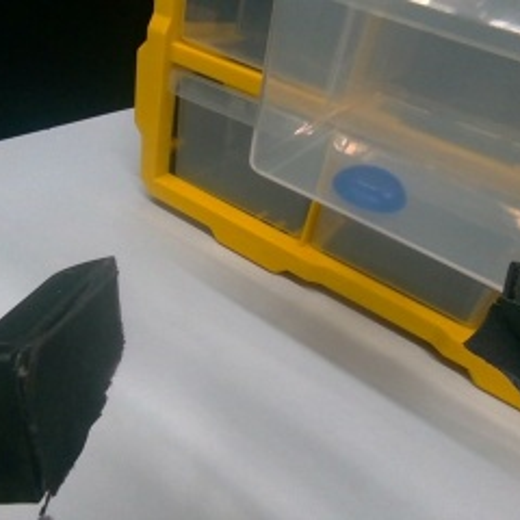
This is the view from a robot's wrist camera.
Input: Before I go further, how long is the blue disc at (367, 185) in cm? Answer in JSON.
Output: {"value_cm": 3}
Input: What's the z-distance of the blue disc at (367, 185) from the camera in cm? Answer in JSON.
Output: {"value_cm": 17}
